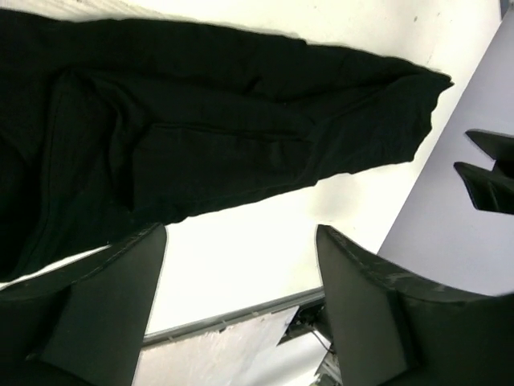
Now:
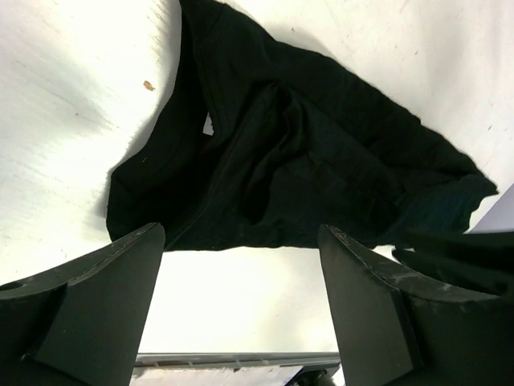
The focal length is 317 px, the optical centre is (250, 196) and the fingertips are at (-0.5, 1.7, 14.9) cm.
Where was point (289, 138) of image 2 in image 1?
[126, 117]
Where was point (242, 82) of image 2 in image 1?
[25, 83]
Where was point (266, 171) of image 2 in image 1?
[124, 156]
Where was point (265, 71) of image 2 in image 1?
[48, 61]
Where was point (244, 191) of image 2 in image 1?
[111, 182]
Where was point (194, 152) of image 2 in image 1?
[22, 164]
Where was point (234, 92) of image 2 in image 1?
[17, 96]
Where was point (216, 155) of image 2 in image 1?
[39, 162]
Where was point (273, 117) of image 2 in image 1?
[97, 101]
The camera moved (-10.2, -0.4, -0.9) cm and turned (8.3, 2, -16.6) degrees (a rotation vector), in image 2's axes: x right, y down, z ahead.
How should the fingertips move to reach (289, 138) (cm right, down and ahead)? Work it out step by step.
Match in image 1: (126, 117)
Lens distortion: small
Without the rotation = (126, 117) rotated by (-8.3, -2, 16.6) degrees = (138, 130)
Shift in x = 138 - 289 = -151 px
Pixels from centre = 138 - 250 = -112 px
Depth = (focal length * move right - pixels from centre * move ahead) / shift = (317 * (-10.2) - (-112) * (-0.9)) / (-151) = (-3233.4 - 100.8) / (-151) = -3334.2 / (-151) = 22.1 cm
Right of the camera = (x - centre x) * depth / focal length = (289 - 250) * 22.1 / 317 = 2.7 cm
Down from the camera = (y - centre y) * depth / focal length = (138 - 196) * 22.1 / 317 = -4.0 cm
Offset = (right, down, depth) - fingertips = (2.7, -4.0, 22.1) - (-0.5, 1.7, 14.9) = (3.2, -5.7, 7.2) cm
Would the fingertips close on that exact spot? no
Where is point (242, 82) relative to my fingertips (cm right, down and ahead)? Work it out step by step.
Match in image 1: (25, 83)
Lens distortion: small
Without the rotation = (25, 83) rotated by (-8.3, -2, 16.6) degrees = (55, 72)
Shift in x = 55 - 242 = -187 px
Pixels from centre = 55 - 250 = -195 px
Depth = (focal length * move right - pixels from centre * move ahead) / shift = (317 * (-10.2) - (-195) * (-0.9)) / (-187) = (-3233.4 - 175.5) / (-187) = -3408.9 / (-187) = 18.2 cm
Right of the camera = (x - centre x) * depth / focal length = (242 - 250) * 18.2 / 317 = -0.5 cm
Down from the camera = (y - centre y) * depth / focal length = (82 - 196) * 18.2 / 317 = -6.5 cm
Offset = (right, down, depth) - fingertips = (-0.5, -6.5, 18.2) - (-0.5, 1.7, 14.9) = (0.0, -8.2, 3.3) cm
Would the fingertips close on that exact spot? no
